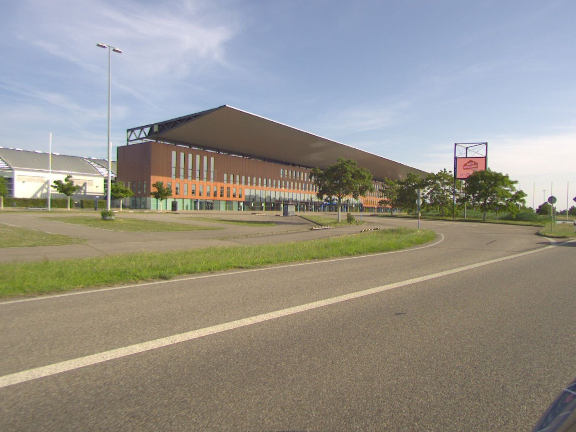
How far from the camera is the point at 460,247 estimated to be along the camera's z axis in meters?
16.4

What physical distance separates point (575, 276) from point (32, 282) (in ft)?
41.0

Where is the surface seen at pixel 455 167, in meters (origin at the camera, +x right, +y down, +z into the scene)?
(34.22, -9.44, 72.72)

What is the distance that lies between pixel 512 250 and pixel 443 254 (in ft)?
13.2

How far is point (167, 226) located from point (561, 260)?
32458 mm

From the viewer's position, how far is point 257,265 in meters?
10.4

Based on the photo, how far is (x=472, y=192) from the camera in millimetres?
66692

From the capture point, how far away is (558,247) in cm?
1640

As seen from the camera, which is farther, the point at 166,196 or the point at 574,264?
the point at 166,196

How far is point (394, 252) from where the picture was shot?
14434 mm

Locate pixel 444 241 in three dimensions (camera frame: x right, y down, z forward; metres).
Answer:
(8.79, 1.40, 20.09)

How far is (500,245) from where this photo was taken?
1763 centimetres

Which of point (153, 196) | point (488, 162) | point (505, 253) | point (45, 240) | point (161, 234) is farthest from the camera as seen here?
point (153, 196)

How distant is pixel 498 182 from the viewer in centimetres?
6710

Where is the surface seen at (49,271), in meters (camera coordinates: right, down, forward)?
(-5.61, 1.27, 8.41)

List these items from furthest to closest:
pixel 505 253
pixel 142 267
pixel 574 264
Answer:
pixel 505 253, pixel 574 264, pixel 142 267

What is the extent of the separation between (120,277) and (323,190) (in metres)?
43.8

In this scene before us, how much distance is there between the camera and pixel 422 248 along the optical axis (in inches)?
626

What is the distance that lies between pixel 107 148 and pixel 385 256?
37764mm

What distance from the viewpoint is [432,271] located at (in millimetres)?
9439

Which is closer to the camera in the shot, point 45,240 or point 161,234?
point 45,240

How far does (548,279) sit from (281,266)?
661cm

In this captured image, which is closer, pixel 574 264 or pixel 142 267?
pixel 142 267
